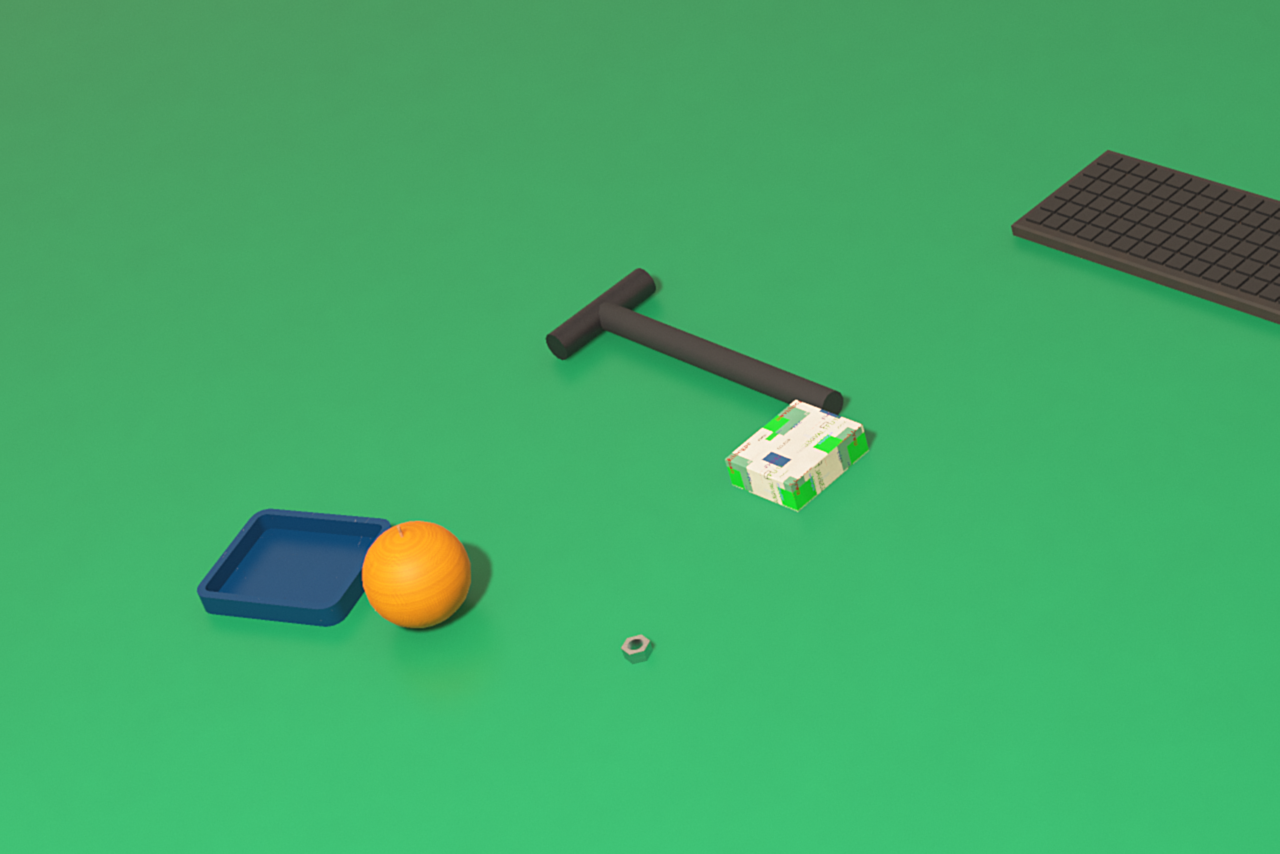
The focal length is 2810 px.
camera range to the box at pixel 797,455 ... 7 ft
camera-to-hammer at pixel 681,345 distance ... 8 ft
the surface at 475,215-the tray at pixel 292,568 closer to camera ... the tray at pixel 292,568
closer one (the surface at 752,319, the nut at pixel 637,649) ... the nut at pixel 637,649
